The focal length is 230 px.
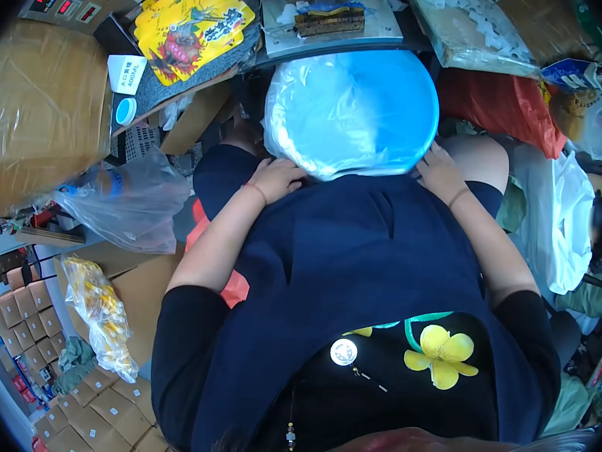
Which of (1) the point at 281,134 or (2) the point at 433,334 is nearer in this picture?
(2) the point at 433,334

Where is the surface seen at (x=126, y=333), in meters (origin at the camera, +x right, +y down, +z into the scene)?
(-0.708, 0.431, 0.668)

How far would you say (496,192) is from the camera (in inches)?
15.85

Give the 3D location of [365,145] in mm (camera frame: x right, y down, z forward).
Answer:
(212, -262, 713)

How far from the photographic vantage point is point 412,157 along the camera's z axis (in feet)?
1.444

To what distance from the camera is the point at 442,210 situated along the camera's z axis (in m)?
0.368

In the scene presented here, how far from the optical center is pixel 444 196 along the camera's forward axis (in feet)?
1.222

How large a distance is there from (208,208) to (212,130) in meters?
0.620

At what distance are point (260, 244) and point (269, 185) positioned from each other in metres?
0.124

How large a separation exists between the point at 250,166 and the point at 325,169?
0.554ft

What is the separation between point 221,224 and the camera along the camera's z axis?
39.2 centimetres

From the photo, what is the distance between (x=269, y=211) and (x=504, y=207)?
34.53 inches

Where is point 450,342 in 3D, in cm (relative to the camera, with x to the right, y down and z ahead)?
(14.6, 11.4, 17.2)

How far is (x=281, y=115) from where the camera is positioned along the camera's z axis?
46.1cm

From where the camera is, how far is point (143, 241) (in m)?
0.658

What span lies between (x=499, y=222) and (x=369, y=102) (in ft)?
2.254

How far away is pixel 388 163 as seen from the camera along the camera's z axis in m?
0.454

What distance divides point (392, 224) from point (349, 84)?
0.533m

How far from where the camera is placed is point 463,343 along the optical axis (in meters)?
0.165
